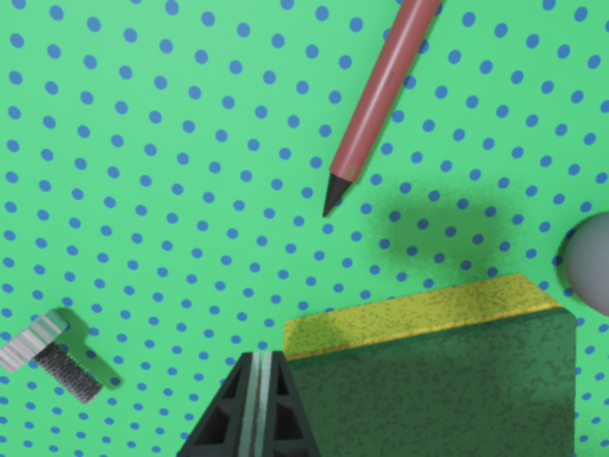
[INFO] depth reading for the bolt at pixel 49,356 (mm): 146
[INFO] the sponge at pixel 440,374 observed depth (mm): 130
[INFO] farther of the point at 460,258 and the point at 490,16: point at 460,258
[INFO] estimated depth of the pen at pixel 378,95 (mm): 121
[INFO] the point at 468,196 z distance from camera (mm): 144
[INFO] the point at 384,395 z-depth (mm): 133
[INFO] the point at 460,258 ↔ the bolt at pixel 49,356 distance (mm): 165
[INFO] the point at 439,362 depth (mm): 128
